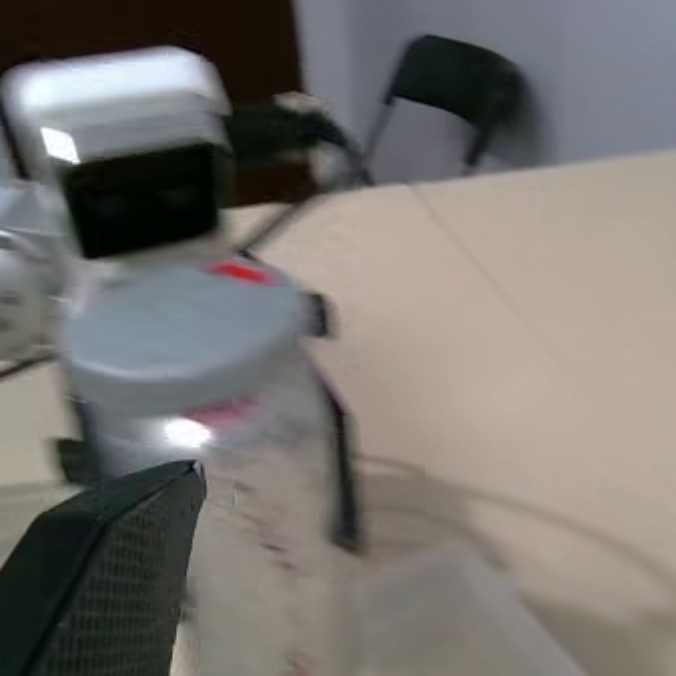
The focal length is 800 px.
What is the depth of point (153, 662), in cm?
8.3
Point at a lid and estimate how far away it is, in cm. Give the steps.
Location: (187, 335)
Opposite edges: (63, 362), (304, 310)
Span in the image = √((304 − 63)² + (362 − 310)²) = 247 px
Actual span ≈ 4.9 cm
Distance = focal length × actual span ÷ span in the image = 800 × 4.9 ÷ 247 = 15.9 cm
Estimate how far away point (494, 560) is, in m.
0.357
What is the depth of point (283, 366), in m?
0.162
